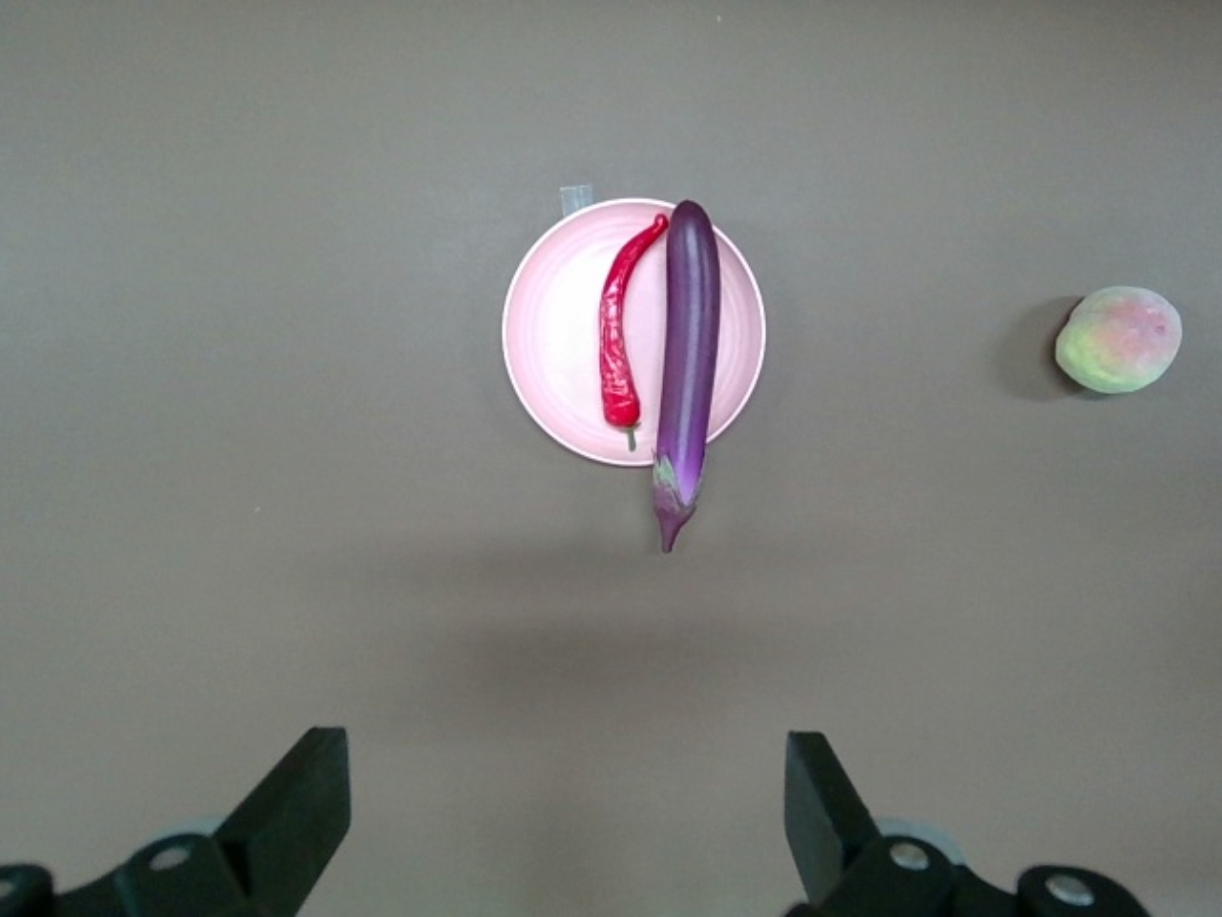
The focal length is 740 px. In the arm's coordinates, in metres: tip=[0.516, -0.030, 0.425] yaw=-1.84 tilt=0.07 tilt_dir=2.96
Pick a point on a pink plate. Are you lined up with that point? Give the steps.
Pink plate: pixel (554, 327)
Going straight down, the gripper lands at: (600, 463)
Offset right in the picture ~ -0.034 m
Offset up in the picture ~ 0.104 m
Picture right, in the arm's axes = (cos(yaw), sin(yaw)) = (cos(-1.84), sin(-1.84)) = (-0.266, -0.964)
Picture up, in the arm's axes = (-sin(yaw), cos(yaw)) = (0.964, -0.266)
Move = offset right * picture right + offset up * picture up = -0.034 * (-0.266, -0.964) + 0.104 * (0.964, -0.266) = (0.109, 0.005) m
Target = tip + move = (0.516, -0.030) + (0.109, 0.005) = (0.625, -0.025) m
Length of the move = sqrt(0.109**2 + 0.005**2) = 0.109 m
Lined up (within 0.02 m)? 0.109 >= 0.02, so no
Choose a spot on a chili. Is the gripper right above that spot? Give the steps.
Chili: pixel (621, 346)
Going straight down, the gripper lands at: (600, 463)
Offset right in the picture ~ 0.017 m
Offset up in the picture ~ 0.089 m
Picture right, in the arm's axes = (cos(yaw), sin(yaw)) = (cos(-1.84), sin(-1.84)) = (-0.266, -0.964)
Picture up, in the arm's axes = (-sin(yaw), cos(yaw)) = (0.964, -0.266)
Move = offset right * picture right + offset up * picture up = 0.017 * (-0.266, -0.964) + 0.089 * (0.964, -0.266) = (0.081, -0.040) m
Target = tip + move = (0.516, -0.030) + (0.081, -0.040) = (0.597, -0.070) m
Length of the move = sqrt(0.081**2 + (-0.040)**2) = 0.090 m
Lined up (within 0.02 m)? 0.090 >= 0.02, so no
